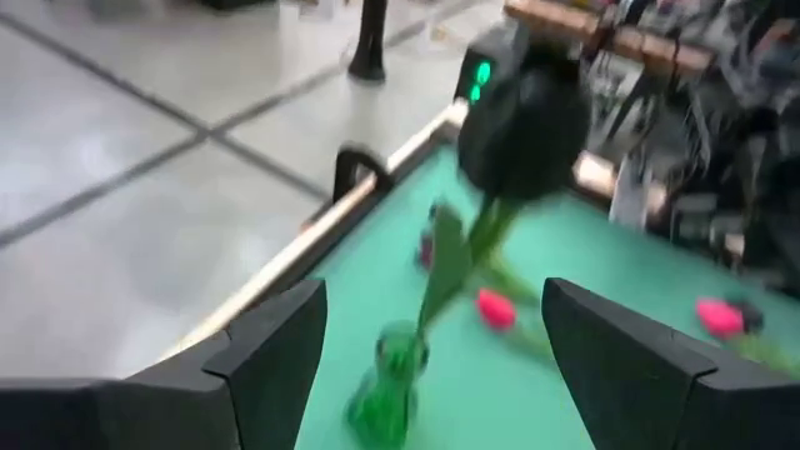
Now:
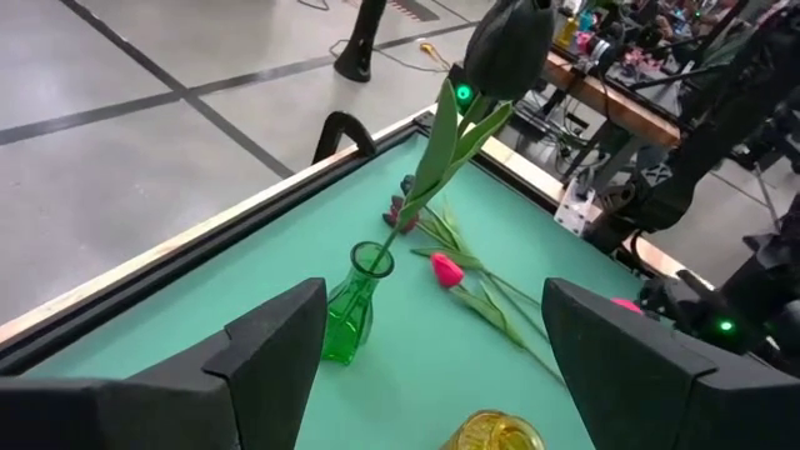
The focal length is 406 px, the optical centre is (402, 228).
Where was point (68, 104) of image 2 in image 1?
[108, 167]
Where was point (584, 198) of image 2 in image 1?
[641, 180]
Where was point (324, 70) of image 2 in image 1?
[339, 80]
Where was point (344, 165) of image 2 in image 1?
[363, 206]
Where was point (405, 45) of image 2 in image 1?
[416, 37]
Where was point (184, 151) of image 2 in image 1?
[219, 191]
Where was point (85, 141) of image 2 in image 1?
[129, 200]
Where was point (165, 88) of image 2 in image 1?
[188, 132]
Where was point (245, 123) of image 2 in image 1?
[272, 150]
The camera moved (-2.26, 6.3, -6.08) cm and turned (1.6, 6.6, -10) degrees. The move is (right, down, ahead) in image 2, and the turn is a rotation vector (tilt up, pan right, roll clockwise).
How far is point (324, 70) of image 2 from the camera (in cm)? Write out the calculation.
Same point in image 1: (339, 80)
Lens distortion: small
With the camera's turn undone = (339, 80) rotated by (-1.6, -6.6, 10) degrees = (317, 77)
Shift in x = 317 − 324 = -7 px, too small to triangulate
Depth by eye ≈ 264.8 cm
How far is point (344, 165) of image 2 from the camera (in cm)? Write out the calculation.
Same point in image 1: (363, 206)
Lens distortion: small
With the camera's turn undone = (363, 206) rotated by (-1.6, -6.6, 10) degrees = (319, 206)
Shift in y = 206 − 165 = 41 px
Pixels from centre = 206 − 228 = -22 px
Depth = (focal length × move down − pixels from centre × move ahead) / shift = (406 × 6.3 − (-22) × (-6.08)) / 41 = (2557.8 − 133.76) / 41 = 2424.04 / 41 = 59.1 cm
